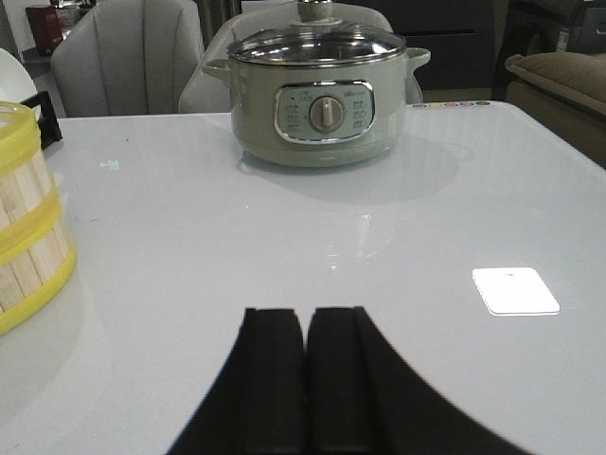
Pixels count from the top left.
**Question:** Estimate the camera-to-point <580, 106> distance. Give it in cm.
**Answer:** roughly 126.4 centimeters

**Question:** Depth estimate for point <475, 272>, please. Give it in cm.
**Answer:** roughly 41.1 centimeters

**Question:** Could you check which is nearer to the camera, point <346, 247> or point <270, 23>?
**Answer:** point <346, 247>

